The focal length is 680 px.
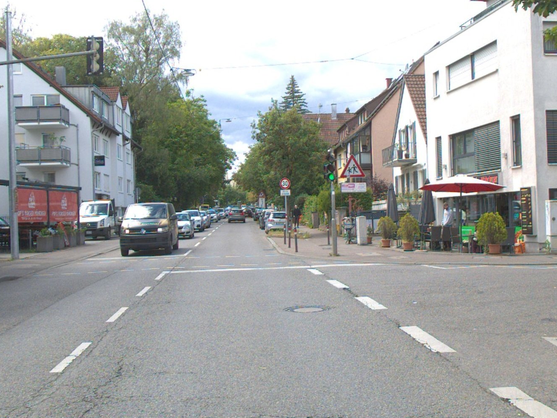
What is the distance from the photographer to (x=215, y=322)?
9644 mm

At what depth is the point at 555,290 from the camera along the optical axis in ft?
38.9

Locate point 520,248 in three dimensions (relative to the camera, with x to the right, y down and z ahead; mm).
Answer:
(8138, 1245, 22853)

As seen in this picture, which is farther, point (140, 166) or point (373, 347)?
point (140, 166)

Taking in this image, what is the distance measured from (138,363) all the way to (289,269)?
11.1m

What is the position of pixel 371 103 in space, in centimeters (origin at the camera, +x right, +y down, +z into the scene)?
(765, -828, 5617)

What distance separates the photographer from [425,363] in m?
6.97

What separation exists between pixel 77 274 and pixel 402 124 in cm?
2885

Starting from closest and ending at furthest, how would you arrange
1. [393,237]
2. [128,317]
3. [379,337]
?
[379,337]
[128,317]
[393,237]

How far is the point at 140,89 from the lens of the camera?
227 ft

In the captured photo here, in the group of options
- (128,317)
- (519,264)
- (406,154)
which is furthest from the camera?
(406,154)

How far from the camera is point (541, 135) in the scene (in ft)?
71.8

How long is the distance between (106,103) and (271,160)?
20815 mm

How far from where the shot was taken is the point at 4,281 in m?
16.2

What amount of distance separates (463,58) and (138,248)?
14.5m

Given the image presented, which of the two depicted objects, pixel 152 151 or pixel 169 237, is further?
pixel 152 151

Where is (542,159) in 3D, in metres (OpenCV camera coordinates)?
(8.47, -1.50, 21.87)

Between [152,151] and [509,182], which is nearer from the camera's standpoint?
[509,182]

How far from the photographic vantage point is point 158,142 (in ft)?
233

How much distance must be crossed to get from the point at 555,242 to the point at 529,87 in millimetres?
5239

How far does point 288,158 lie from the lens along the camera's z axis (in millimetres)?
39317

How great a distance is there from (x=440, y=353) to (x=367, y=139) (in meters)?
47.1

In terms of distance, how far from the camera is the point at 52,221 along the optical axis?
31618 mm
